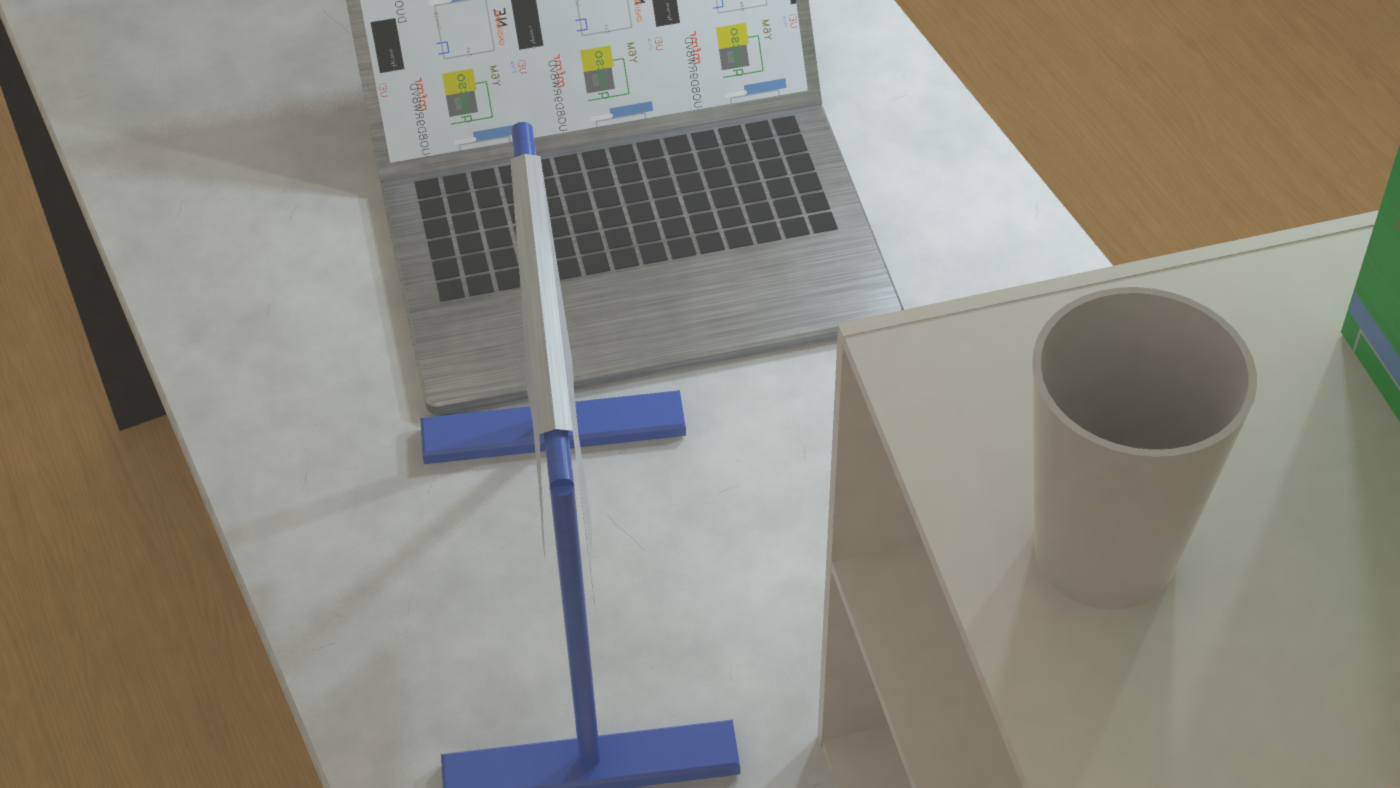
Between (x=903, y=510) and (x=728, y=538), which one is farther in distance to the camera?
(x=728, y=538)

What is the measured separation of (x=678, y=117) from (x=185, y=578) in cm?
88.1

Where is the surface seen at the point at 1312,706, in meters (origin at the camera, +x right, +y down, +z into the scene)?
(0.230, 0.117, 0.829)

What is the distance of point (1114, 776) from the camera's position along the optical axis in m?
0.812

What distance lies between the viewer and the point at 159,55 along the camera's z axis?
1.585 meters

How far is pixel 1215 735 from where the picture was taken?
822 millimetres

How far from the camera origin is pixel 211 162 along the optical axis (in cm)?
151.4

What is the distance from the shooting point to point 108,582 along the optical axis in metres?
2.146

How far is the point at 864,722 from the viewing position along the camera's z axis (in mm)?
1204

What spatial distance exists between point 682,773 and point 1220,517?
40.6cm

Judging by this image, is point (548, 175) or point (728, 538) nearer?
point (728, 538)

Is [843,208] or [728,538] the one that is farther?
[843,208]

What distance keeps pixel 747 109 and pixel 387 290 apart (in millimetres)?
280

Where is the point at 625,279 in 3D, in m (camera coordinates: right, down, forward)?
(-0.048, -0.074, 1.422)

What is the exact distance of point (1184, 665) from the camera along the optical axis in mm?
842

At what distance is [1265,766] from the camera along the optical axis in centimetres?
81.3

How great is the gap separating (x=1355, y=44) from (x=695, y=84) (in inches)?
54.04
